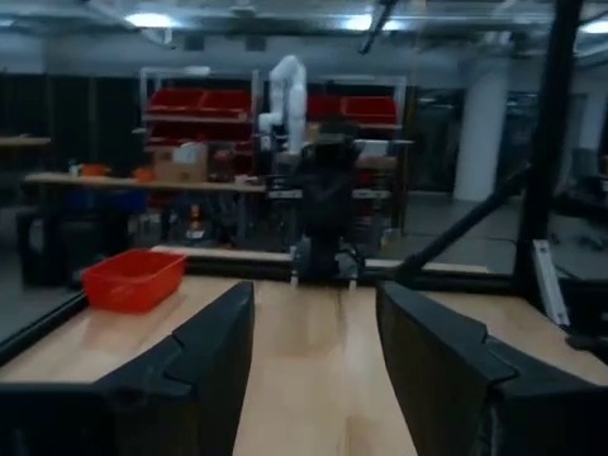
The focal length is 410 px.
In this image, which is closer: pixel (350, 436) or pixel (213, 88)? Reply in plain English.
Should be pixel (350, 436).
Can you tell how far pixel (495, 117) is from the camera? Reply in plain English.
About 4.69 m.
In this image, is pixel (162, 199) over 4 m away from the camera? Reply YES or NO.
NO.
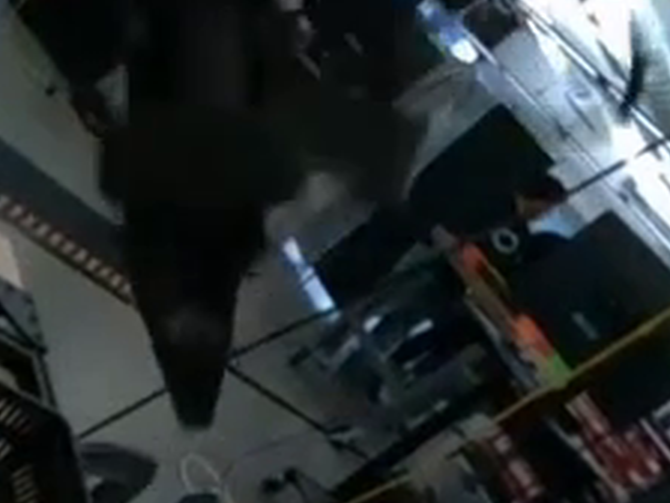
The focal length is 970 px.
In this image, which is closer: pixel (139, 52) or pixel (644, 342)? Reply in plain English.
Should be pixel (139, 52).
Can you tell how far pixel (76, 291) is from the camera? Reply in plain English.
About 3.17 m.
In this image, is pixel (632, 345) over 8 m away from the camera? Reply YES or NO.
NO.
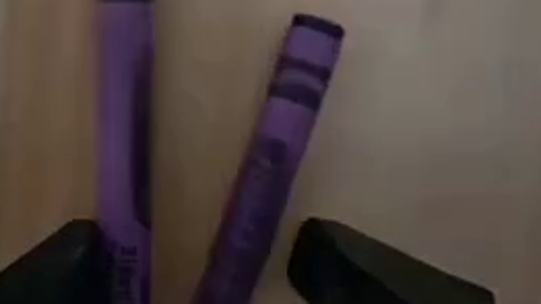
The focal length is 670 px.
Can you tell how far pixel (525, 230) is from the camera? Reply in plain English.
About 0.11 m.
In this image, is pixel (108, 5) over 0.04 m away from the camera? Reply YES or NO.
YES.
